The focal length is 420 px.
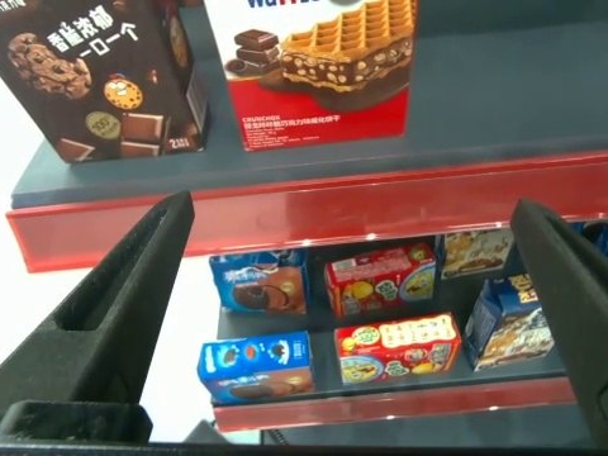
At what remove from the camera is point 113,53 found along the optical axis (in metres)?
0.18

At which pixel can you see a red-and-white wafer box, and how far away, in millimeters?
(319, 63), 184 millimeters

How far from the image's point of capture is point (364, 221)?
0.706ft

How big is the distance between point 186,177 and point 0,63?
0.299 ft

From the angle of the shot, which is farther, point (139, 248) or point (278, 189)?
point (278, 189)

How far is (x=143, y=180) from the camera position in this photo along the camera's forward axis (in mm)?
213

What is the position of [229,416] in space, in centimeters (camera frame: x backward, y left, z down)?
(-48.0, 8.6, 21.9)

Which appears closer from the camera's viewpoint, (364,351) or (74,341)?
(74,341)

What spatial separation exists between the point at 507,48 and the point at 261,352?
1.166ft

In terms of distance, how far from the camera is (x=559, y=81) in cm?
21.2

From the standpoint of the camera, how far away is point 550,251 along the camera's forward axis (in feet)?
0.34

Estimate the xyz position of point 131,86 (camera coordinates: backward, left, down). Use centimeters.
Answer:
(-19.6, 8.1, -6.6)

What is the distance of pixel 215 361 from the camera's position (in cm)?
44.5

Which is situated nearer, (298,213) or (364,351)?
(298,213)

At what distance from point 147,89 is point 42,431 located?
0.17 metres

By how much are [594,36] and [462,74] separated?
0.270 ft

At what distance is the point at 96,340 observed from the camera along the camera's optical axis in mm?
78

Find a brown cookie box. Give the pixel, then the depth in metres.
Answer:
(91, 76), 0.192 metres

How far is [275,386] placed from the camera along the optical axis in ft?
1.50
